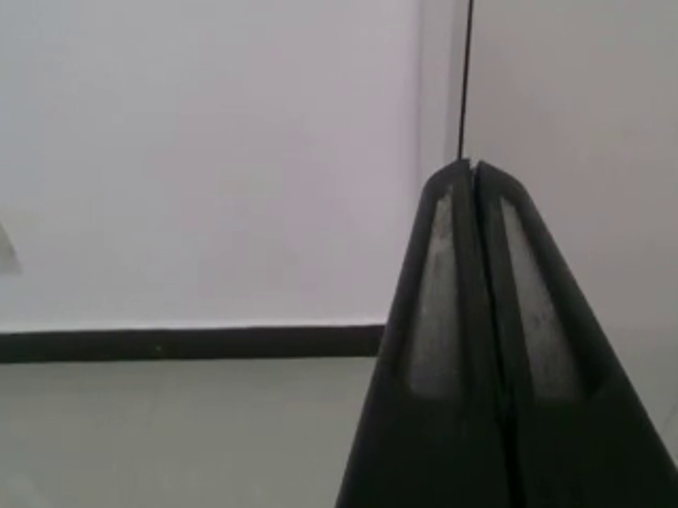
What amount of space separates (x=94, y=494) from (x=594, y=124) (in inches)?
27.76

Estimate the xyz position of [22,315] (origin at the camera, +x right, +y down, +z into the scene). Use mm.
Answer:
(-384, 73, 888)

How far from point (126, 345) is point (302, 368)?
0.730 ft

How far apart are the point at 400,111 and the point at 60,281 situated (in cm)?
45.7

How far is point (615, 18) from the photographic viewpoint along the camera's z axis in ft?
1.12

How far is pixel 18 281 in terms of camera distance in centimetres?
84.6

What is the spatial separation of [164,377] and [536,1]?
72.2 centimetres

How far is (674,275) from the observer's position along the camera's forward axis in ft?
1.57

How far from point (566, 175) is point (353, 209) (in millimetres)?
361

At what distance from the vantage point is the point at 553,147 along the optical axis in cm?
39.8

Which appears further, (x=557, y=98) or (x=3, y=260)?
(x=3, y=260)

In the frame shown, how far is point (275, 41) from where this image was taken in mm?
621

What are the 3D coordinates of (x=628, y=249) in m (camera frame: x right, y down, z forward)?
(0.200, -0.003, 0.460)

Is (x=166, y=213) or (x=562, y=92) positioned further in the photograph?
(x=166, y=213)

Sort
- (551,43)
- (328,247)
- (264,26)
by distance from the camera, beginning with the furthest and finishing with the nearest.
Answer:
1. (328,247)
2. (264,26)
3. (551,43)

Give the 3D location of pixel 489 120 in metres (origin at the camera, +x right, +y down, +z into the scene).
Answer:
(0.086, -0.077, 0.384)

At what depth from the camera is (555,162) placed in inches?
16.04

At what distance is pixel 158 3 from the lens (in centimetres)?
60.4

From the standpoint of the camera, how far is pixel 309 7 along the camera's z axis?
0.60 m

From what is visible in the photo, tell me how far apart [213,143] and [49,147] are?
16.1cm

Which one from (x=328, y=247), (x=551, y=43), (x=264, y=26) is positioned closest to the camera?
(x=551, y=43)

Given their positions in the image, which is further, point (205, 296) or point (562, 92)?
point (205, 296)

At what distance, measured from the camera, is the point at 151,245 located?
0.80 metres
